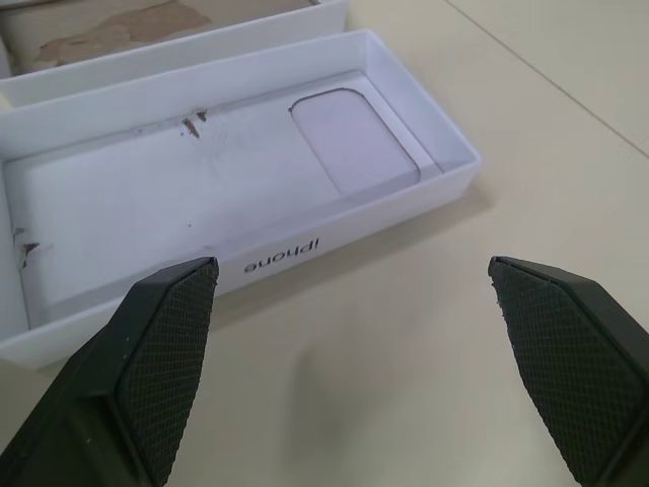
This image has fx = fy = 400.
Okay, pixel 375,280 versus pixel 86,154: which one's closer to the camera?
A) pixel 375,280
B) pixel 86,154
A) pixel 375,280
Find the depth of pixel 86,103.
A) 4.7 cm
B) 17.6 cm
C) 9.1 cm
B) 17.6 cm
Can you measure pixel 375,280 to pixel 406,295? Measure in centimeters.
1.3 cm.
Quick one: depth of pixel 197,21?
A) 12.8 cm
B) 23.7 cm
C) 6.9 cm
B) 23.7 cm
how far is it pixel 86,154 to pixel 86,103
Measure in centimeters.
2.2 cm.
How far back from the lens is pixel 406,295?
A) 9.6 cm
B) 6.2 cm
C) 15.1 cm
C) 15.1 cm
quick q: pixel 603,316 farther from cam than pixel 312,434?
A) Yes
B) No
B) No
